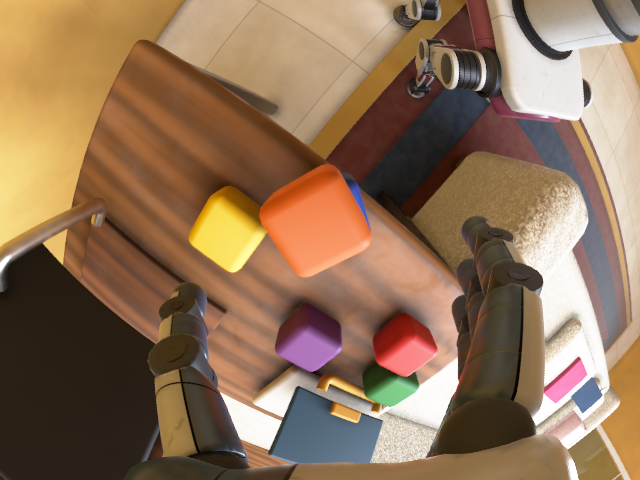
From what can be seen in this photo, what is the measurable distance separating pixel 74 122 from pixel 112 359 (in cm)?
108.0

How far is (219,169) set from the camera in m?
0.252

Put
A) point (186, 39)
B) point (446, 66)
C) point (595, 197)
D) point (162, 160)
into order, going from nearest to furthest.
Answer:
point (162, 160), point (446, 66), point (186, 39), point (595, 197)

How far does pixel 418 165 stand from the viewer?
0.959 metres

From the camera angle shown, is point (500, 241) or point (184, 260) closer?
point (500, 241)

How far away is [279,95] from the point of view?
2.965 feet

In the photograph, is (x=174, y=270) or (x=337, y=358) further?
(x=337, y=358)

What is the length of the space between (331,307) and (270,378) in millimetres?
166

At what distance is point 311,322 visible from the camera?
0.902 ft

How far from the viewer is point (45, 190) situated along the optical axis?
702 mm

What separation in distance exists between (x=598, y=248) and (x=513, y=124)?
1104 mm

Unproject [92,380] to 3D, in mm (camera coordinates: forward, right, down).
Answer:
(132, -168, 103)

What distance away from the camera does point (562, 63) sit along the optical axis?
13.41 inches

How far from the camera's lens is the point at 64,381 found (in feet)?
0.370

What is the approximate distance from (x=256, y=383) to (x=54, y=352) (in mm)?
307

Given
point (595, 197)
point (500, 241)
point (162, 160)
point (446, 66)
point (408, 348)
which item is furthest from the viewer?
point (595, 197)

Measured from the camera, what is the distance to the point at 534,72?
0.363m

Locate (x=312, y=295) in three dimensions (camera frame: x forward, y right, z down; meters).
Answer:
(0.306, -0.009, 0.063)

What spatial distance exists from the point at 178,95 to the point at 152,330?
31.4 centimetres

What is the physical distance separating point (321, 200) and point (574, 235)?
1.898 feet

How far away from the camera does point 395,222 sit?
27.6 cm

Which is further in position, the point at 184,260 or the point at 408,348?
the point at 184,260

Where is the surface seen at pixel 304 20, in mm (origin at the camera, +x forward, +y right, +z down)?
(783, -58, -816)
